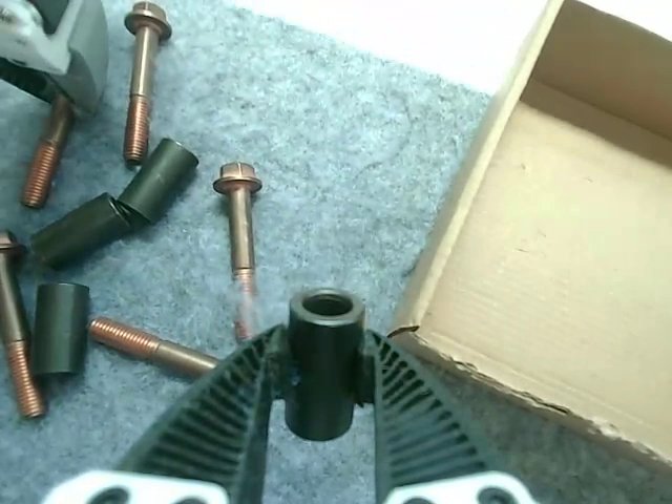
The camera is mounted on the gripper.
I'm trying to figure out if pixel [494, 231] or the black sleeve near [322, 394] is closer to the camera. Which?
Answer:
The black sleeve near [322, 394] is closer to the camera.
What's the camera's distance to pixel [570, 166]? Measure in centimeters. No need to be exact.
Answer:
That's 22 cm.
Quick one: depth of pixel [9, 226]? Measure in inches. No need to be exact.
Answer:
8 in from the camera.
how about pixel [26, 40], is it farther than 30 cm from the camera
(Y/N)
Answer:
N
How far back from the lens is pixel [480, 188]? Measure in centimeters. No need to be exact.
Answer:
Maybe 22 cm.
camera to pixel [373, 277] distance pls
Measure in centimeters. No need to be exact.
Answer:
I'd say 20 cm.
